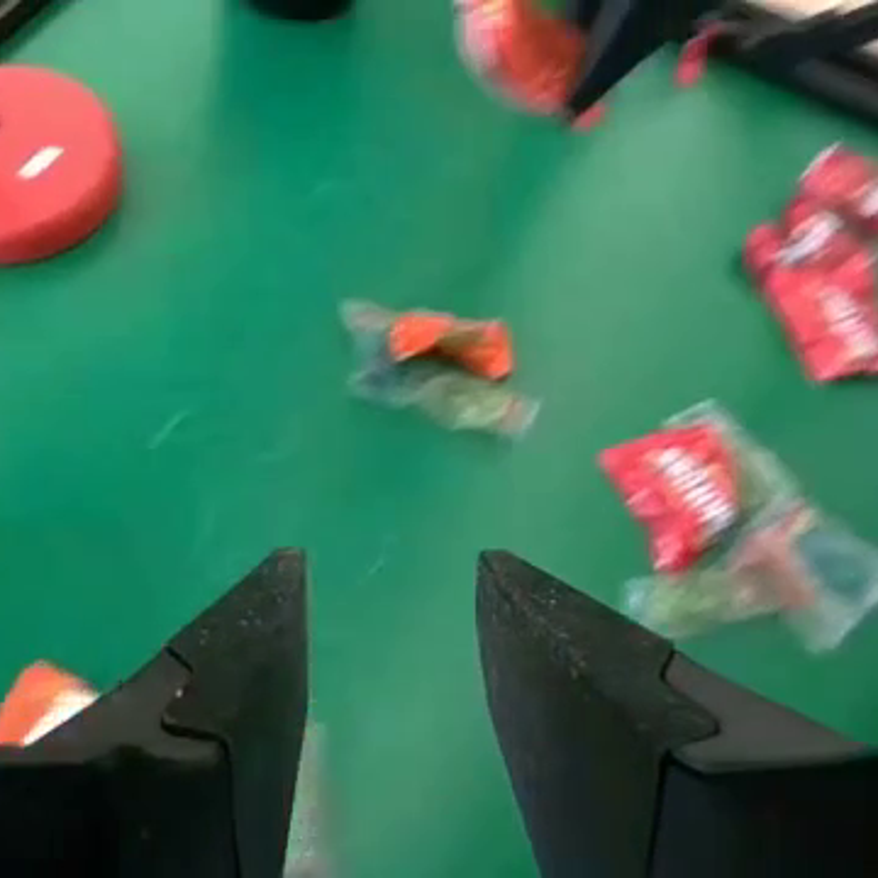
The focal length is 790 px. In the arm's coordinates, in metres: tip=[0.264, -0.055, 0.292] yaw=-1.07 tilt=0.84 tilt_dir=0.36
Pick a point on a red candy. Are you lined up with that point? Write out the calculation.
Red candy: at (667, 467)
Spot straight below the gripper: (252, 773)
Gap right in the image ~ 0.230 m
Gap up in the image ~ 0.164 m
Image right, in the arm's axes = (cos(yaw), sin(yaw)) = (cos(-1.07), sin(-1.07)) = (0.480, -0.877)
Image up, in the arm's axes = (-sin(yaw), cos(yaw)) = (0.877, 0.480)
Move = gap right * image right + gap up * image up = 0.230 * (0.480, -0.877) + 0.164 * (0.877, 0.480) = (0.254, -0.123) m
Target = tip + move = (0.264, -0.055) + (0.254, -0.123) = (0.518, -0.178) m
Length of the move = sqrt(0.254**2 + (-0.123)**2) = 0.282 m
Lined up (within 0.02 m)? 0.282 >= 0.02, so no
